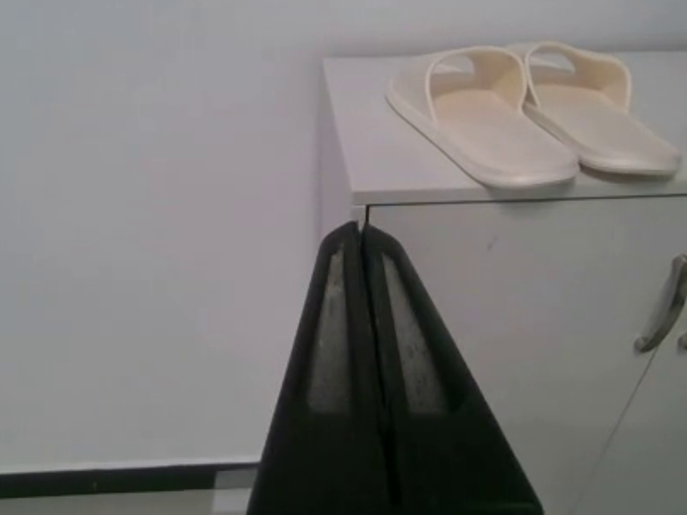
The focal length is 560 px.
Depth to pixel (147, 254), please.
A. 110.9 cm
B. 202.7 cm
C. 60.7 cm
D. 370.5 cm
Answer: C.
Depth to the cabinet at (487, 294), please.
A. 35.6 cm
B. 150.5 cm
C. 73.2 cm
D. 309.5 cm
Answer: A.
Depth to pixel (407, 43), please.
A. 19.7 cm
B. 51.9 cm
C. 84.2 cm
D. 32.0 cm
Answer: B.
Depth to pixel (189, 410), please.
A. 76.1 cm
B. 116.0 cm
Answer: A.
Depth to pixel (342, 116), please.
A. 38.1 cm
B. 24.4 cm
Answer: A.
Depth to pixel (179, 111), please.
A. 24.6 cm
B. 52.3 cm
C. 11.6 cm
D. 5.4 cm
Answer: B.
